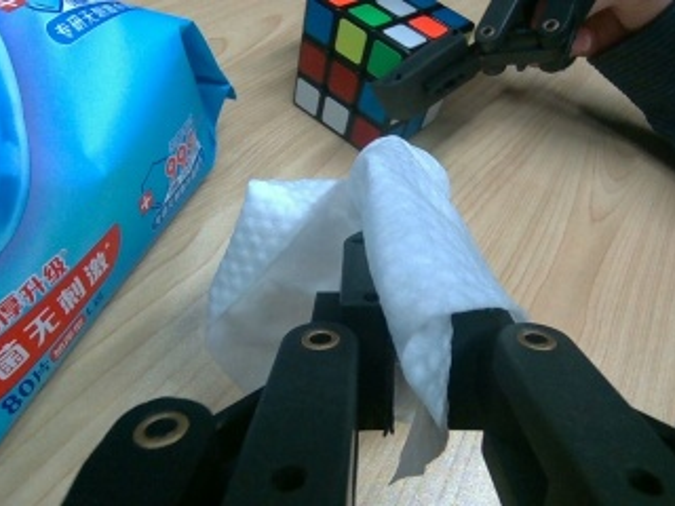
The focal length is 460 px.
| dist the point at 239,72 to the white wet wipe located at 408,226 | 20 cm |
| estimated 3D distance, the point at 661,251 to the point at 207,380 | 22 cm |
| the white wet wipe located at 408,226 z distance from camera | 8 cm |
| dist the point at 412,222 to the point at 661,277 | 19 cm |
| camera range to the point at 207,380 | 14 cm |
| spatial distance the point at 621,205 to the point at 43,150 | 26 cm |
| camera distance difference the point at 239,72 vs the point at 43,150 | 14 cm |
